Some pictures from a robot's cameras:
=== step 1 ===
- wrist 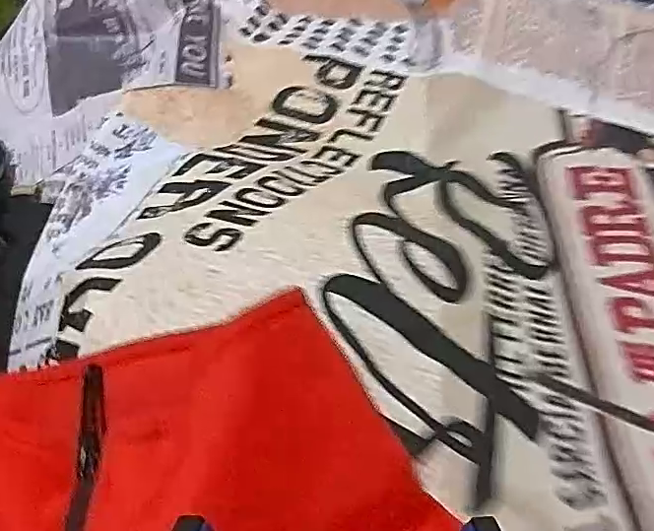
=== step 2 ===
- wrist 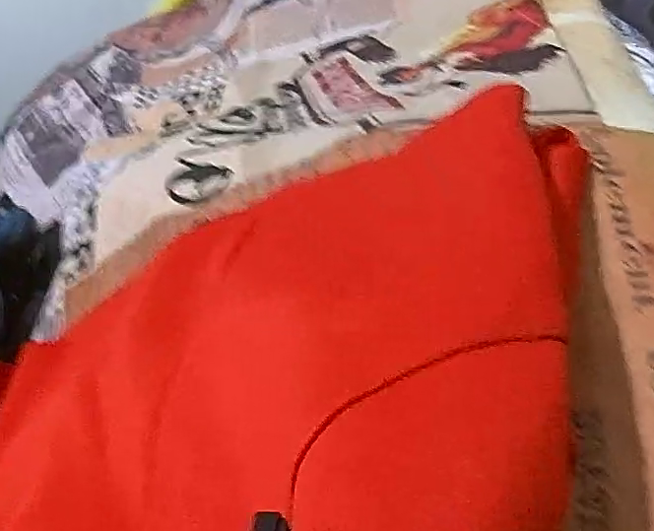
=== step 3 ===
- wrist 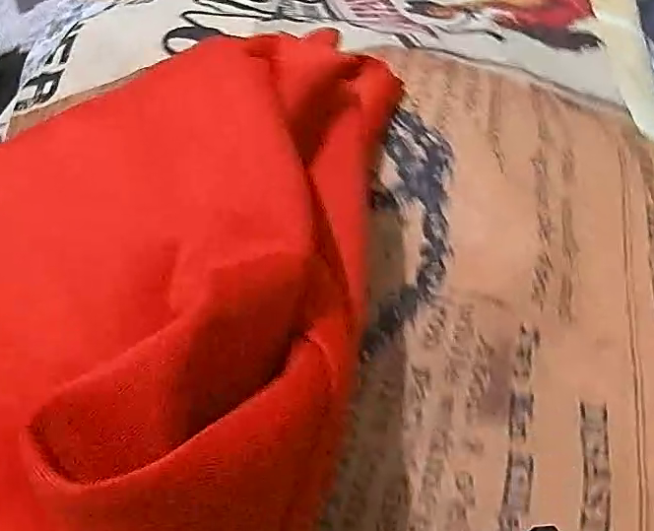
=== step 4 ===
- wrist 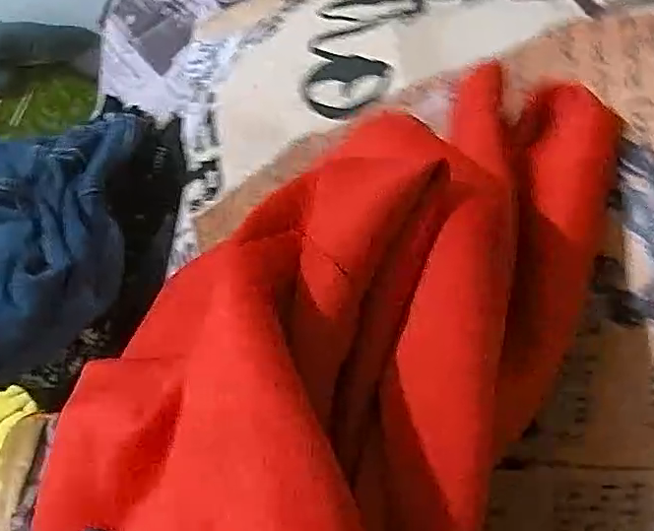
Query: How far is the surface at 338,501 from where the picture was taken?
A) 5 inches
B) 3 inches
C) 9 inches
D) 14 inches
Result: B)
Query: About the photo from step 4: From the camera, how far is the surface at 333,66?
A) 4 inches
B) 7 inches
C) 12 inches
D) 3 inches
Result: C)
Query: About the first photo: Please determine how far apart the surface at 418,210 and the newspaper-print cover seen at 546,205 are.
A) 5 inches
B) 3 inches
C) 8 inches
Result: B)
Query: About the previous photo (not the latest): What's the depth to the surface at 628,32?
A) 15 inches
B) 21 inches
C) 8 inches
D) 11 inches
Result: B)
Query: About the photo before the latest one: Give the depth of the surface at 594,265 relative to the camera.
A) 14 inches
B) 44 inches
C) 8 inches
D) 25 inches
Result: C)
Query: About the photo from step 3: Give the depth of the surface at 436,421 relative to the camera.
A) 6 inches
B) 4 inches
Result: A)
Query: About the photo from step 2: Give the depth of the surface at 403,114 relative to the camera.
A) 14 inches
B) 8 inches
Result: A)
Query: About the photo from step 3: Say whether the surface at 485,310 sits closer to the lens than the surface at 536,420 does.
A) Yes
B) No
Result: B)
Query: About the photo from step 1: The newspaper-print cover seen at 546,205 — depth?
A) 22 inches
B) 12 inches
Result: B)
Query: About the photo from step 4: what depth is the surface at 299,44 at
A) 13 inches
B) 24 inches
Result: A)
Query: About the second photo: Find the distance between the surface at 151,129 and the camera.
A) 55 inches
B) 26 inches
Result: B)
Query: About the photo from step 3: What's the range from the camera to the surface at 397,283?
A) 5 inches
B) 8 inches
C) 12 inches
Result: B)
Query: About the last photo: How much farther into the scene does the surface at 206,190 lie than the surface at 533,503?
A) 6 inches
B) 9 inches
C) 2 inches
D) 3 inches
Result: B)
